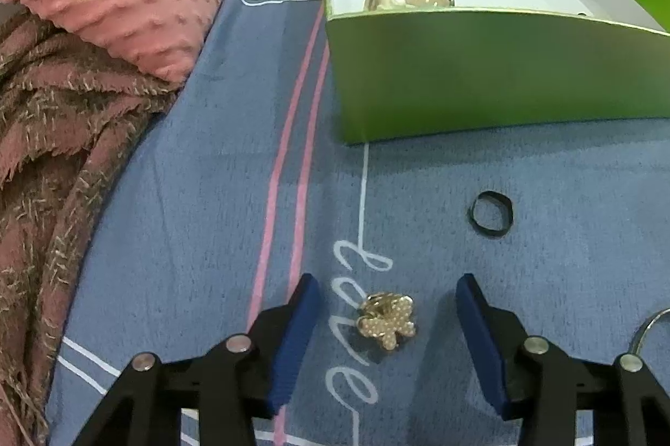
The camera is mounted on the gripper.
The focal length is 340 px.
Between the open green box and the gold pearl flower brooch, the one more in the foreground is the gold pearl flower brooch.
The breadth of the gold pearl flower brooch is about 0.8 inches.
